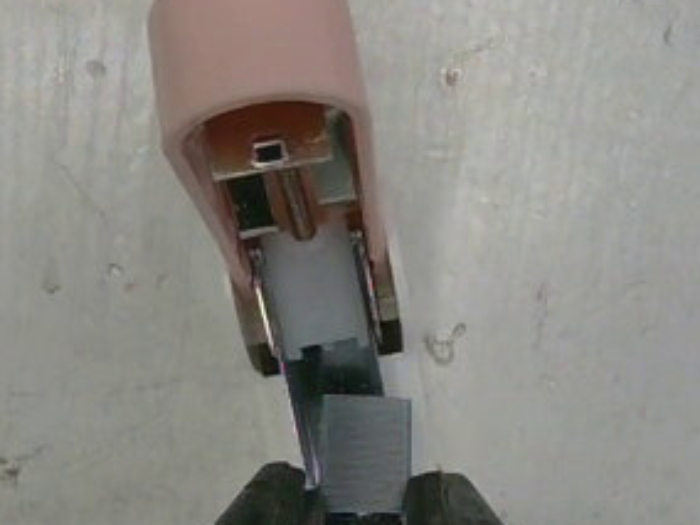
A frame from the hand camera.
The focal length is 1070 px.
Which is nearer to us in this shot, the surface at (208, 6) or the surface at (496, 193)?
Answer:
The surface at (208, 6) is in front.
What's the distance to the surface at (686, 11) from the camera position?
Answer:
It's 0.176 metres away.
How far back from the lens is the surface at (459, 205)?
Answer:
The camera is 0.180 metres from the surface at (459, 205).
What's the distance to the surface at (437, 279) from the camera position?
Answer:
0.182 metres or so.
